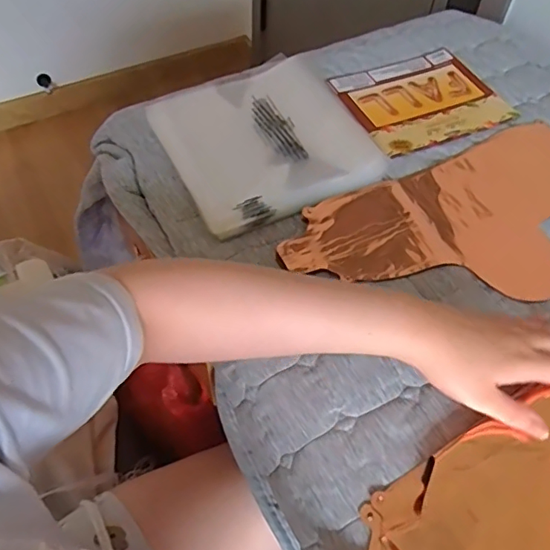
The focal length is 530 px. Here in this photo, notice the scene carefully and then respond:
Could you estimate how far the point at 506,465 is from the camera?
406 mm

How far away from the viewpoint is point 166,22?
1.767 m

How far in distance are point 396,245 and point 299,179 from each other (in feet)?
0.418

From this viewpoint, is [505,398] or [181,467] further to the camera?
[181,467]

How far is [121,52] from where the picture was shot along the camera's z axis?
1731mm

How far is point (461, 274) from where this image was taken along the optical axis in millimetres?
525

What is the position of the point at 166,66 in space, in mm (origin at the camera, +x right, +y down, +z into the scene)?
(-351, -672, 1700)

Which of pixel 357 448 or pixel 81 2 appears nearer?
pixel 357 448

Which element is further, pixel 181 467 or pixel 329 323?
pixel 181 467

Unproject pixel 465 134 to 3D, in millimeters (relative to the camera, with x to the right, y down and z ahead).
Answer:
(235, -174, 650)

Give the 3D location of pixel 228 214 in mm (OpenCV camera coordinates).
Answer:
(-48, -62, 542)

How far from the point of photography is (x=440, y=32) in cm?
77.5

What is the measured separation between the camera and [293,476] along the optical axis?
1.414ft

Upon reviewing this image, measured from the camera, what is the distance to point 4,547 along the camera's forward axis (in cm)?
24.3

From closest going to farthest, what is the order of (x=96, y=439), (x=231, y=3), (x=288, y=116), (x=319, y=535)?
(x=319, y=535) < (x=288, y=116) < (x=96, y=439) < (x=231, y=3)

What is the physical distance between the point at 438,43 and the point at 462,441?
1.911 ft

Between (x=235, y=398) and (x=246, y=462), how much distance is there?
85mm

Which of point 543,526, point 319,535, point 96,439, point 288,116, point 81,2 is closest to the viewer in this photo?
point 543,526

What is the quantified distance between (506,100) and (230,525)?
0.631m

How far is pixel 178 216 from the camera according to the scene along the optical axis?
1.809 feet

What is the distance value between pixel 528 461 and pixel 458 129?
1.343 ft

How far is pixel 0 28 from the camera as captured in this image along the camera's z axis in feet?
4.765

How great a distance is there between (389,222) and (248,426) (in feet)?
0.829
